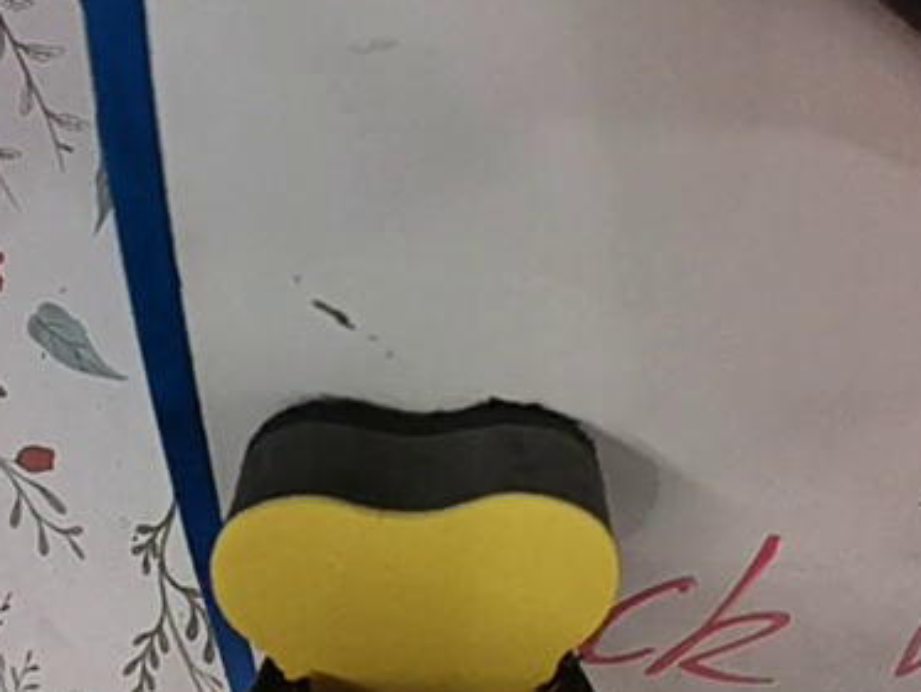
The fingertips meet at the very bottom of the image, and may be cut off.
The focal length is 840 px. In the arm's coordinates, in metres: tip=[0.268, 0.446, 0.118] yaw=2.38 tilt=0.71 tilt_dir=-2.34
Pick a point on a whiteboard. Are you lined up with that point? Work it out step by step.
Whiteboard: pixel (529, 127)
Where the gripper would land if it went straight down: (420, 661)
Offset right in the picture ~ 0.010 m
Offset up in the picture ~ 0.052 m
Picture right, in the arm's axes = (cos(yaw), sin(yaw)) = (cos(2.38), sin(2.38)) = (-0.724, 0.690)
Picture up, in the arm's axes = (-sin(yaw), cos(yaw)) = (-0.690, -0.724)
Move = offset right * picture right + offset up * picture up = 0.010 * (-0.724, 0.690) + 0.052 * (-0.690, -0.724) = (-0.043, -0.031) m
Goal = tip + move = (0.268, 0.446) + (-0.043, -0.031) = (0.225, 0.415) m
Distance to move = sqrt((-0.043)**2 + (-0.031)**2) = 0.053 m
Lined up (within 0.02 m)? 0.053 >= 0.02, so no
